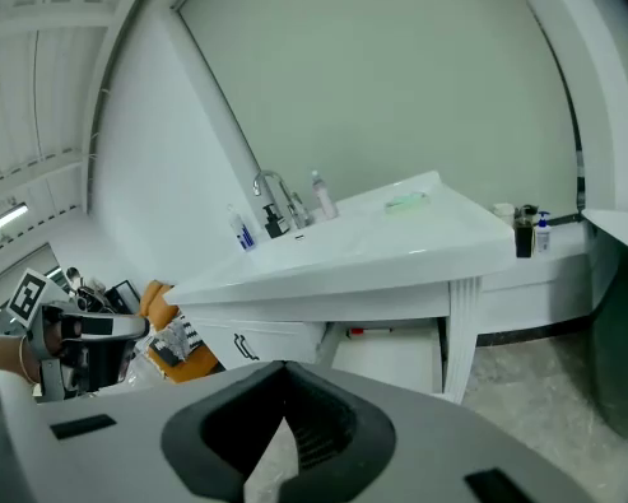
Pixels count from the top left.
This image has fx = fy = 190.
Which is farther out, the point at (130, 344) or the point at (264, 332)?

The point at (264, 332).

What depth does the camera see the point at (154, 201) at? Use millimetres.

1190 millimeters.

Which is the more distant of the point at (385, 154) and the point at (345, 288)?

The point at (385, 154).

Tell me the distance between the camera and the point at (452, 168). Use millimetres.

689 millimeters.

Does the point at (389, 369) sit beyond the 600 millimeters mark from the camera? Reply YES or NO.

NO.

